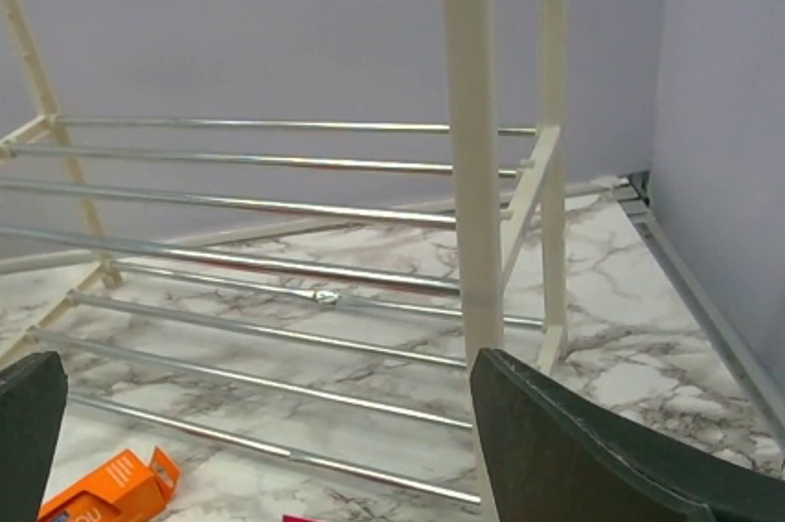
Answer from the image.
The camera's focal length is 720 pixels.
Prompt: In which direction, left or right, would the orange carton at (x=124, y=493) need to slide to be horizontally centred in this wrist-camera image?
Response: right

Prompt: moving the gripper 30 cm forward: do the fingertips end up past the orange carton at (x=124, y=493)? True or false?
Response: true

